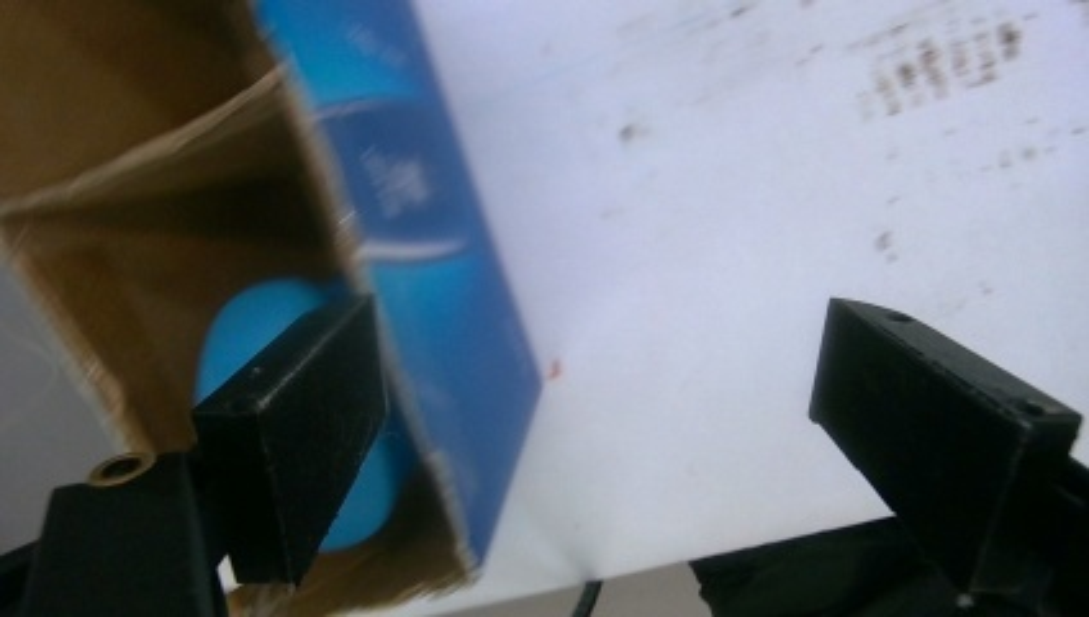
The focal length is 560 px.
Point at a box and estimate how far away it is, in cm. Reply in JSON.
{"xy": [127, 212], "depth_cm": 18.8}
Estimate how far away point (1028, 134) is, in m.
0.27
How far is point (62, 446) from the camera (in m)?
0.38
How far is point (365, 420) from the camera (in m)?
0.10
